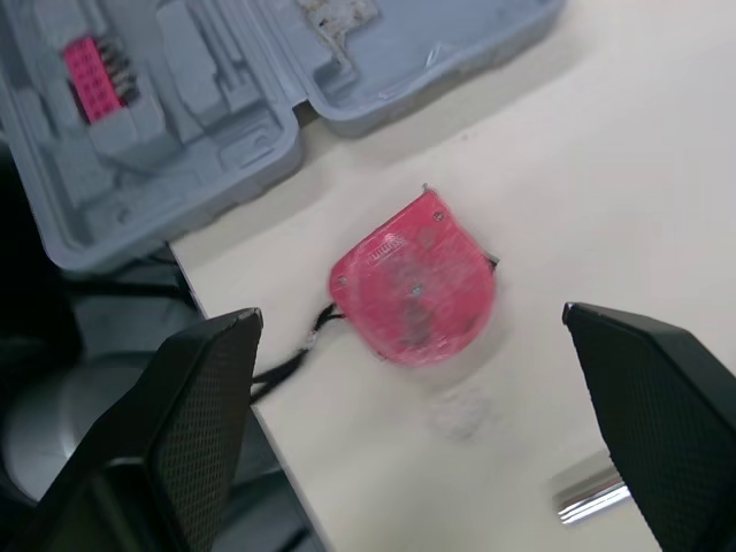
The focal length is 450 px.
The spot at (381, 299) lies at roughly 17.9 cm from the camera.
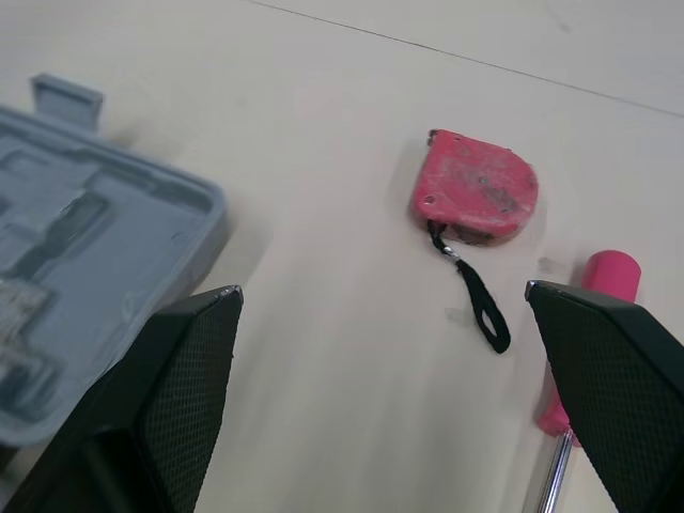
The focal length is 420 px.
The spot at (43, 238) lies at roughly 18.3 cm from the camera.
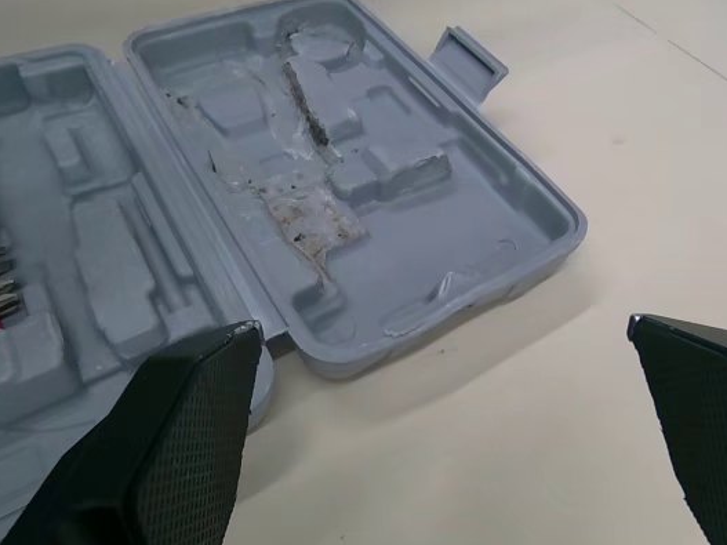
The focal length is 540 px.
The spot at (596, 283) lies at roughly 21.2 cm from the camera.
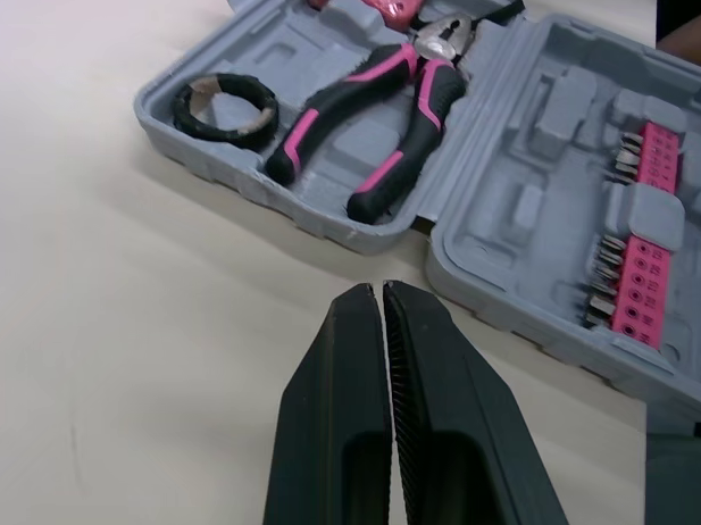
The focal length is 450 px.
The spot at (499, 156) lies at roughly 19.3 cm from the camera.
